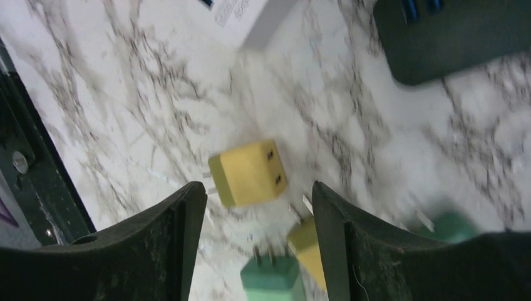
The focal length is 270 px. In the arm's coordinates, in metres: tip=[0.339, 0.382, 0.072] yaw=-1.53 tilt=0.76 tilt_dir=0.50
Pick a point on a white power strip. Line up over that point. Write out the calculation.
White power strip: at (240, 22)
Spot straight below the gripper: (289, 163)
Gap right in the image ≈ -0.017 m
Gap up in the image ≈ 0.090 m
Image right, in the arm's axes = (cos(yaw), sin(yaw)) = (cos(-1.53), sin(-1.53)) = (0.041, -0.999)
Image up, in the arm's axes = (-sin(yaw), cos(yaw)) = (0.999, 0.041)
Move = gap right * image right + gap up * image up = -0.017 * (0.041, -0.999) + 0.090 * (0.999, 0.041) = (0.089, 0.021) m
Goal = tip + move = (0.339, 0.382) + (0.089, 0.021) = (0.428, 0.403) m
Distance to move = sqrt(0.089^2 + 0.021^2) = 0.091 m
Already lined up (within 0.02 m)? 0.091 >= 0.02, so no
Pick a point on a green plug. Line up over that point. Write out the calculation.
Green plug: at (272, 280)
Spot straight below the gripper: (289, 163)
Gap right in the image ≈ -0.005 m
Gap up in the image ≈ -0.084 m
Image right, in the arm's axes = (cos(yaw), sin(yaw)) = (cos(-1.53), sin(-1.53)) = (0.041, -0.999)
Image up, in the arm's axes = (-sin(yaw), cos(yaw)) = (0.999, 0.041)
Move = gap right * image right + gap up * image up = -0.005 * (0.041, -0.999) + (-0.084) * (0.999, 0.041) = (-0.084, 0.002) m
Goal = tip + move = (0.339, 0.382) + (-0.084, 0.002) = (0.255, 0.384) m
Distance to move = sqrt((-0.084)^2 + 0.002^2) = 0.084 m
Already lined up (within 0.02 m)? 0.084 >= 0.02, so no
